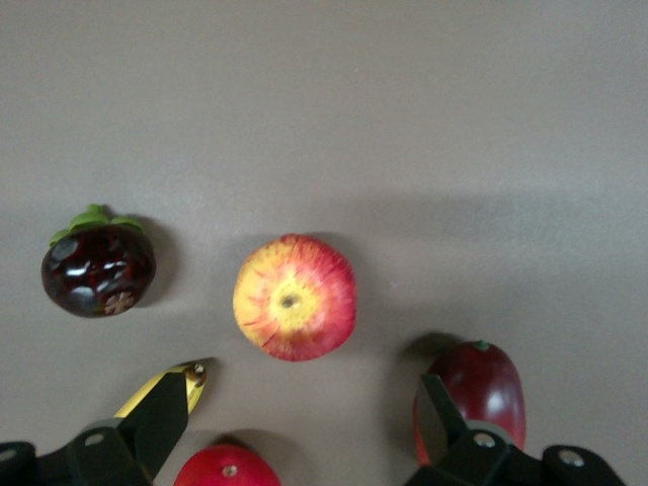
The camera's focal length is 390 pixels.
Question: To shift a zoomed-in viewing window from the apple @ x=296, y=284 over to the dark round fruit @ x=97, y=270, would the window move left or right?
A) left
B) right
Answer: A)

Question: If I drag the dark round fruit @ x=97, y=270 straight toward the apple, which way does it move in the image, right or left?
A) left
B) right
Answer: B)

